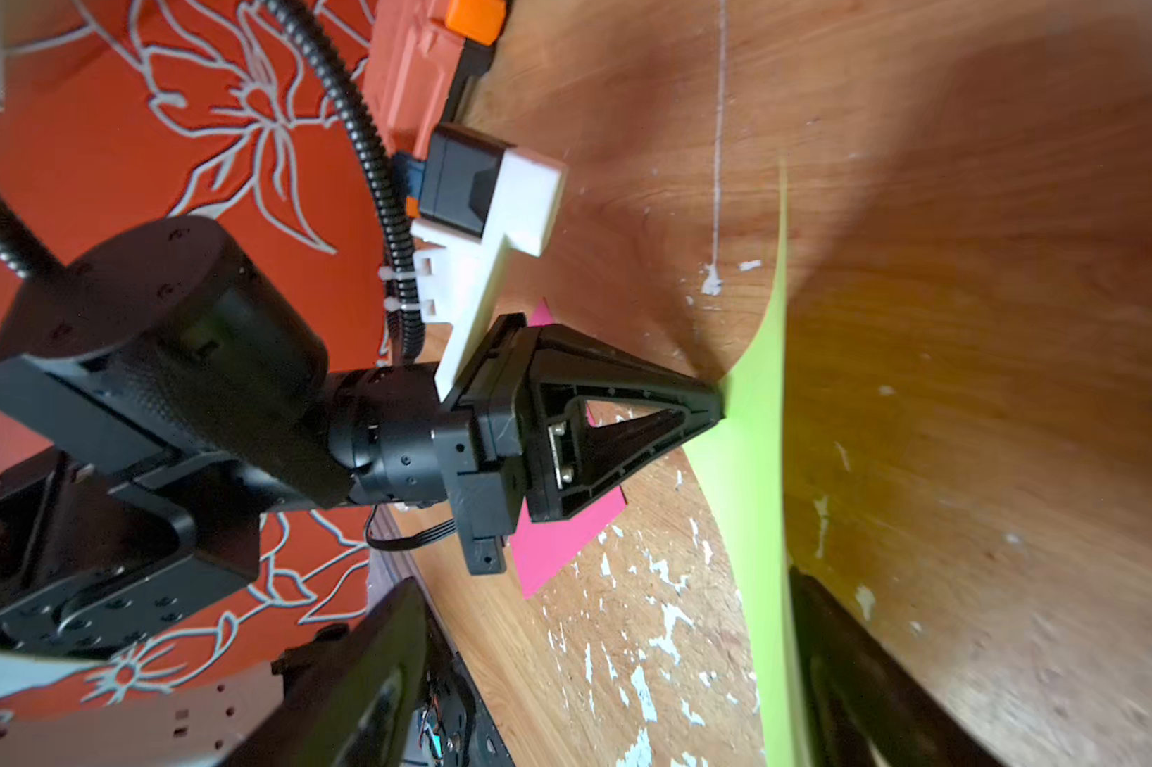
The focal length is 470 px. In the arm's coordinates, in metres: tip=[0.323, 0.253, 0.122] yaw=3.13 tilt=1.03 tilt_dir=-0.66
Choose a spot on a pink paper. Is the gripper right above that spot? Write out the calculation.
Pink paper: pixel (545, 545)
Spot straight below the gripper: (863, 518)
Error right in the image ≈ -0.208 m
Error up in the image ≈ -0.061 m
Image right, in the arm's axes = (cos(yaw), sin(yaw)) = (cos(3.13), sin(3.13)) = (-1.000, 0.012)
Image up, in the arm's axes = (-sin(yaw), cos(yaw)) = (-0.012, -1.000)
Move = error right · image right + error up · image up = -0.208 · (-1.000, 0.012) + (-0.061) · (-0.012, -1.000) = (0.209, 0.059) m
New position = tip + move = (0.323, 0.253) + (0.209, 0.059) = (0.532, 0.312) m
Distance to move = √(0.209² + 0.059²) = 0.217 m
Lined up (within 0.02 m)? 0.217 ≥ 0.02, so no
